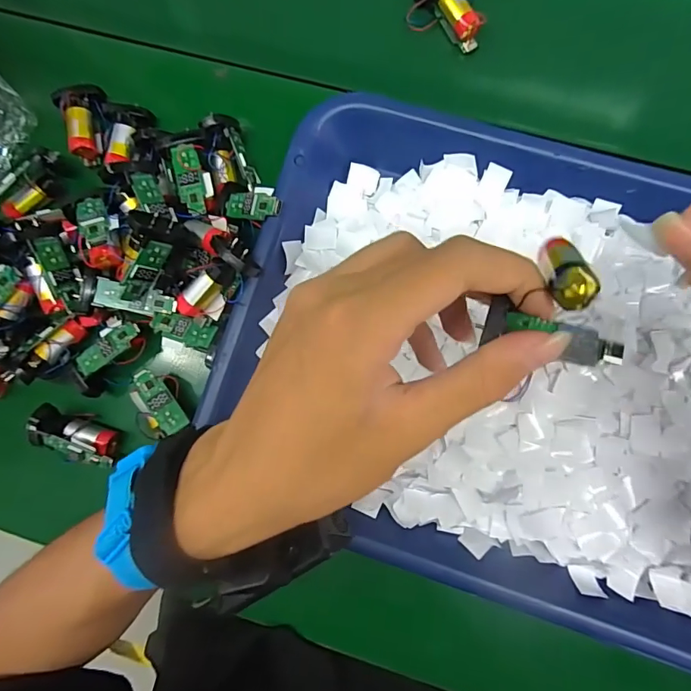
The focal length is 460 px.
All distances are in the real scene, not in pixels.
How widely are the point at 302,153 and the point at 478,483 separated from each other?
0.219m

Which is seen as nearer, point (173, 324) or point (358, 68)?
point (173, 324)

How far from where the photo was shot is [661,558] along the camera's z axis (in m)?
0.237

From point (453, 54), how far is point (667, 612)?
822 mm

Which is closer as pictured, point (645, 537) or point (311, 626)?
point (645, 537)

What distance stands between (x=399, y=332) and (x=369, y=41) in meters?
0.757

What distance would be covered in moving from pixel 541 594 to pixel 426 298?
0.639ft

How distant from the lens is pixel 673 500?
0.776 ft

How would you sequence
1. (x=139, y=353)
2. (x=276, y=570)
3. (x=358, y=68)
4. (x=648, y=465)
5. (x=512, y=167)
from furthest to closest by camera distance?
(x=358, y=68) → (x=139, y=353) → (x=512, y=167) → (x=648, y=465) → (x=276, y=570)

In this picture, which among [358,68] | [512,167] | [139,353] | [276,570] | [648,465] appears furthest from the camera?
[358,68]

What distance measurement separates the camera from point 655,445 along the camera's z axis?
237mm

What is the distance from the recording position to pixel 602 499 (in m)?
0.240

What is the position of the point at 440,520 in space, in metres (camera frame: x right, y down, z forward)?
(0.054, 0.098, 0.256)

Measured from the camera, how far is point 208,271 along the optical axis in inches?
10.03

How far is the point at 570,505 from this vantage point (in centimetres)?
24.2

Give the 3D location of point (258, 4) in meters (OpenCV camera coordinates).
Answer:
(-0.115, -0.459, 0.612)

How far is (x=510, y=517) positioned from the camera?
0.834 ft

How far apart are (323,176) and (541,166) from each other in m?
0.132

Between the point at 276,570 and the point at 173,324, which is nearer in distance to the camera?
the point at 276,570

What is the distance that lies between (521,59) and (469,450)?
758 millimetres

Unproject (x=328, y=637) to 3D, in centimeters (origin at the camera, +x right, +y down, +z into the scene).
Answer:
(-0.9, 17.7, 28.3)

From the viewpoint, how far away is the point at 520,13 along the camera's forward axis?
69.7 cm

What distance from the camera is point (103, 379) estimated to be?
299 millimetres
